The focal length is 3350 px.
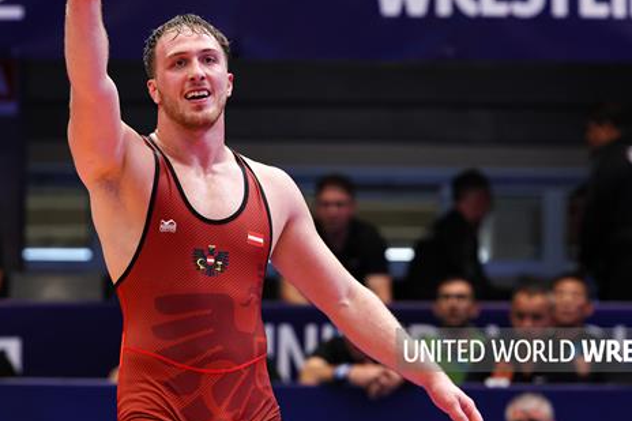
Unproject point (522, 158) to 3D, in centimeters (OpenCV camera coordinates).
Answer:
(173, -43, 2810)

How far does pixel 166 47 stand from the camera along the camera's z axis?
9.49 meters

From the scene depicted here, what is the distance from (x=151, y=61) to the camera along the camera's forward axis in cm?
962

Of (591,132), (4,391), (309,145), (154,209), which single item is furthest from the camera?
(309,145)

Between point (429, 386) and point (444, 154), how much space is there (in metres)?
18.3

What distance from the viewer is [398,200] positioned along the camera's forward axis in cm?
2814

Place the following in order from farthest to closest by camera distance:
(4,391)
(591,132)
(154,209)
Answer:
(591,132) > (4,391) > (154,209)

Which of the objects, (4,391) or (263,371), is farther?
(4,391)

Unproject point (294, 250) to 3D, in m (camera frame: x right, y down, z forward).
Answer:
(-0.06, 0.12, 10.01)

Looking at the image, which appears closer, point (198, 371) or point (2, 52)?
point (198, 371)

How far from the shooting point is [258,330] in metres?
9.81

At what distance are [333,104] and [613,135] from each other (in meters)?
6.84

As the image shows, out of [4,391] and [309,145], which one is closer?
[4,391]

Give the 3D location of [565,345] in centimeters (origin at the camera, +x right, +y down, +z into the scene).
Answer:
(130, 70, 1751)

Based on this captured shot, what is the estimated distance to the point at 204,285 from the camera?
30.9 ft

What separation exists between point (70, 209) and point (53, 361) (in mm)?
9051

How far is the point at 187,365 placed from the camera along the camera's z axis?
9445 mm

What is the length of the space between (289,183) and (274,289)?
10.5 meters

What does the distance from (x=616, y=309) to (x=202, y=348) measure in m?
9.19

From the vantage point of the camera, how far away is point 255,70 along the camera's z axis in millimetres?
27486

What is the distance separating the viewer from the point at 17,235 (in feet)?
83.8

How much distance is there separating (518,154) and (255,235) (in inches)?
732

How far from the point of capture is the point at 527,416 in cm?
1601
